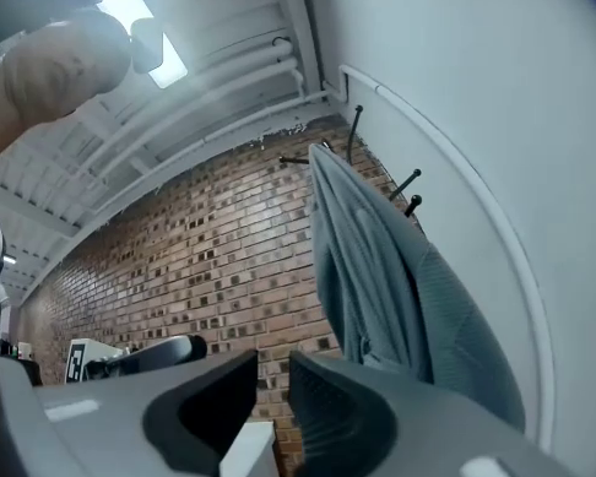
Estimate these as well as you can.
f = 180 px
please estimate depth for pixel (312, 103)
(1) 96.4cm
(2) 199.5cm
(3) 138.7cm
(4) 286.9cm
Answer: 3
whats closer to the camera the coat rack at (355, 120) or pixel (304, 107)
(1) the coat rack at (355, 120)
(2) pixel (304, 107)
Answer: 1
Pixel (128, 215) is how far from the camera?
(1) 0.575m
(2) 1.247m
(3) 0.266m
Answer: 2
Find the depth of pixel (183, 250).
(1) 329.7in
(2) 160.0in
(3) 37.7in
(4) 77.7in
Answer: 3
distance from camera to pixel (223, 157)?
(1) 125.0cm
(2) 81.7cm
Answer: 1
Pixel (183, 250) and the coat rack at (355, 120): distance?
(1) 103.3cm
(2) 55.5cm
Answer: 1
